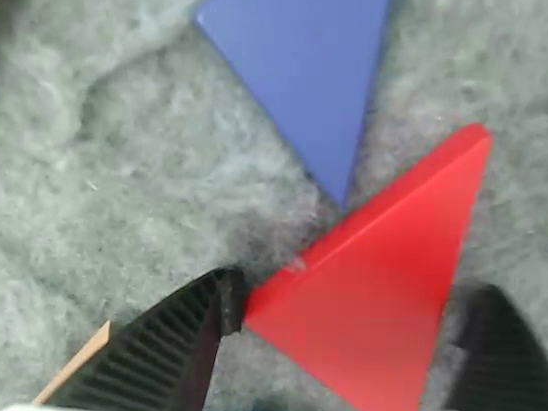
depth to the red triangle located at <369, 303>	107mm
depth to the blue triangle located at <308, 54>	81mm
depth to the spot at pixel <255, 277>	115mm
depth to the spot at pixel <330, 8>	78mm
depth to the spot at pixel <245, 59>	82mm
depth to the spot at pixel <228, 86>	93mm
